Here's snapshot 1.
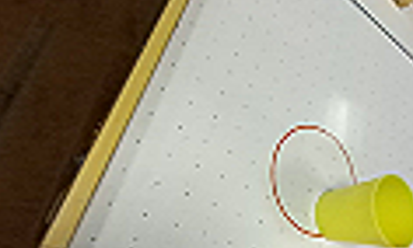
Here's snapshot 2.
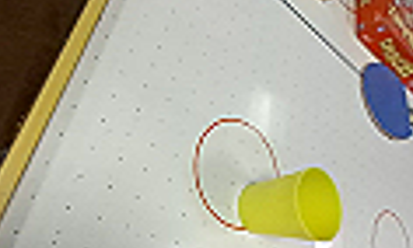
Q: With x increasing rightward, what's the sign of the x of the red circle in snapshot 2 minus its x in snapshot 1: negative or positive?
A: negative
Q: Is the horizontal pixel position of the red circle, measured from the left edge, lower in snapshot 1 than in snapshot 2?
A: no
